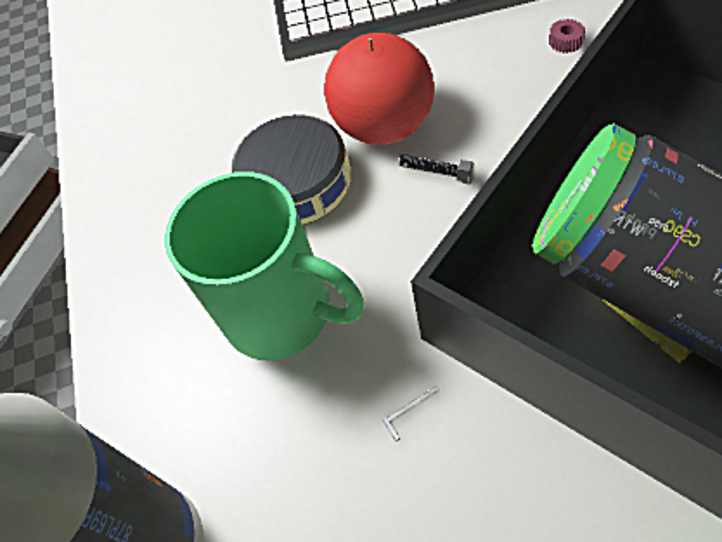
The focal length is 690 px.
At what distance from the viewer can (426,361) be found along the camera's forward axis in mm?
433

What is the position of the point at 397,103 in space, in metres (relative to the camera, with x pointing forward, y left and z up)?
(0.472, -0.025, 0.117)

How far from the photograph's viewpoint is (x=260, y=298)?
38.3 cm

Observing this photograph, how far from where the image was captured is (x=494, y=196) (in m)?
0.406

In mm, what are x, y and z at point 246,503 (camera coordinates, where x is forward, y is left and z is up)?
(406, 66, -133)

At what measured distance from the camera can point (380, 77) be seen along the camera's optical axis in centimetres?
46.6

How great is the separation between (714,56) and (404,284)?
0.930 feet

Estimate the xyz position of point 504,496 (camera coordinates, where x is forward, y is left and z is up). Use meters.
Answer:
(0.387, -0.079, -0.123)

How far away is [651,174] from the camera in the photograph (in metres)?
0.319

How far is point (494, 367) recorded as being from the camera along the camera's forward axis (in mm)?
400

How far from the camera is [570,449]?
39.4 centimetres

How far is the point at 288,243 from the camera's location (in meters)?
0.370

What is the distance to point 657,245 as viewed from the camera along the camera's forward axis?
318 mm

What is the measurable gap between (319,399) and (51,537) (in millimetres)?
190
